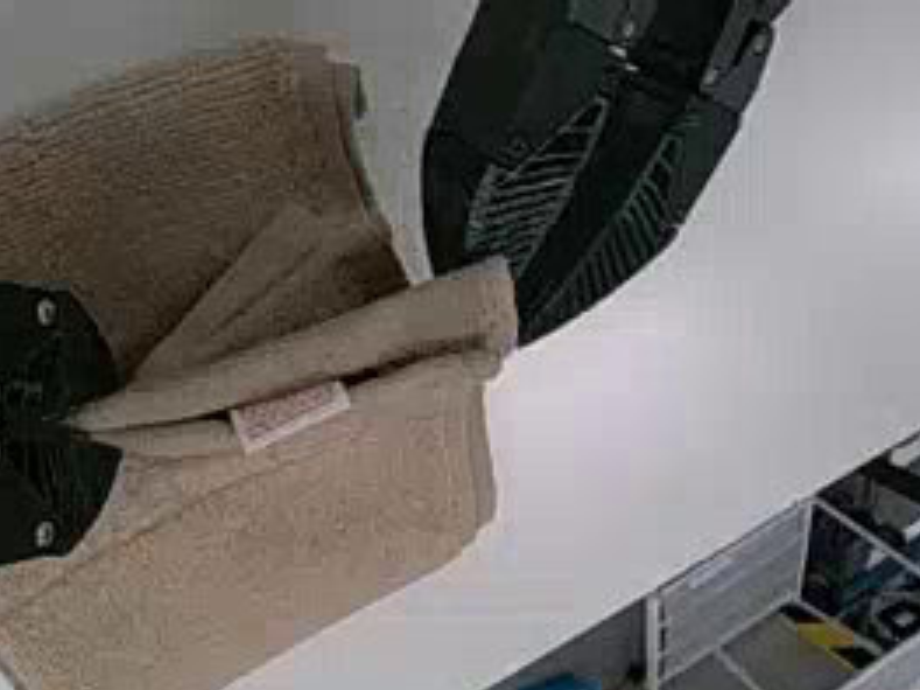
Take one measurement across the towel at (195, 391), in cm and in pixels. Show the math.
Actual span ≈ 19.3 cm
Edges: (76, 96), (296, 638)
Span in pixels = √((296 - 76)² + (638 - 96)²) = 585 px
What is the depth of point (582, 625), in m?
0.436
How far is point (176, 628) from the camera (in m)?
0.258
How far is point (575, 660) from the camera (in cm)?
197.3
